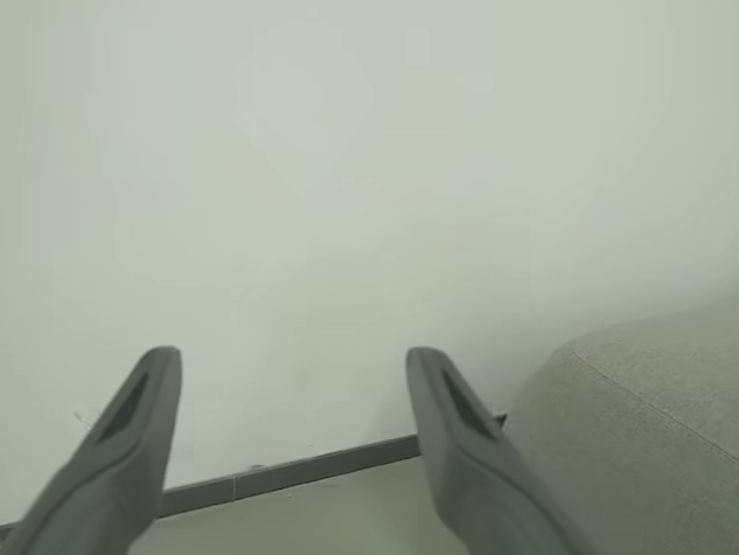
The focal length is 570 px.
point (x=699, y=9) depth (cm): 89.4
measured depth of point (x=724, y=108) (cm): 100.4
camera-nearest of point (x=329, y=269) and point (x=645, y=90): point (x=329, y=269)
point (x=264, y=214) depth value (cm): 70.9
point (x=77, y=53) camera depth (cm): 55.4
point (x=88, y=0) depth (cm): 54.1
